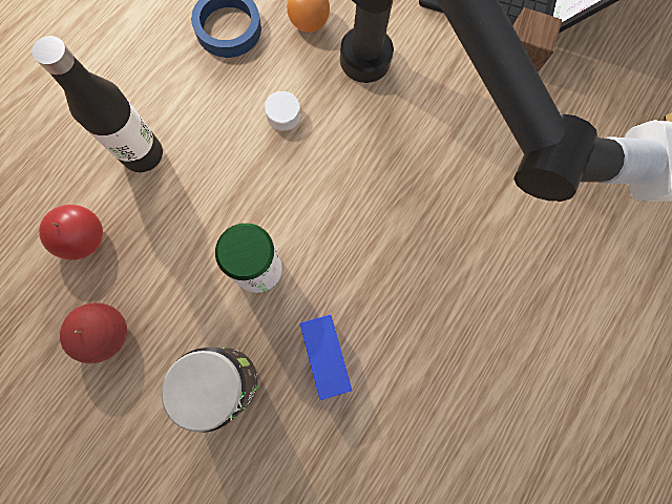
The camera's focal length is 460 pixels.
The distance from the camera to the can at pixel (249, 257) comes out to 50.6 centimetres.
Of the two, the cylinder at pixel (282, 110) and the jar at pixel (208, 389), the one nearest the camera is the jar.
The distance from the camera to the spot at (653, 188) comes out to 50.6 centimetres.
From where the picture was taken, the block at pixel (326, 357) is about 55.8 centimetres away.
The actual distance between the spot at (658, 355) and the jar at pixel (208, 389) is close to 59.2 centimetres.
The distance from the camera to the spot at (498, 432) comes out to 59.4 centimetres.
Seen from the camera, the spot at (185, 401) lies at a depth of 47.0 centimetres.
